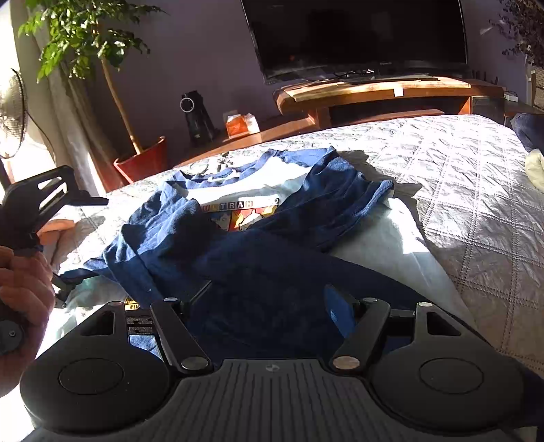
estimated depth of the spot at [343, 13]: 0.739 meters
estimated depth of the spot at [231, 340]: 0.144 meters
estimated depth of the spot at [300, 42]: 0.819 meters
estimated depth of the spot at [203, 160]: 0.486 meters
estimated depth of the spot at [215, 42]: 0.870 meters
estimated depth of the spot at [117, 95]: 0.794 meters
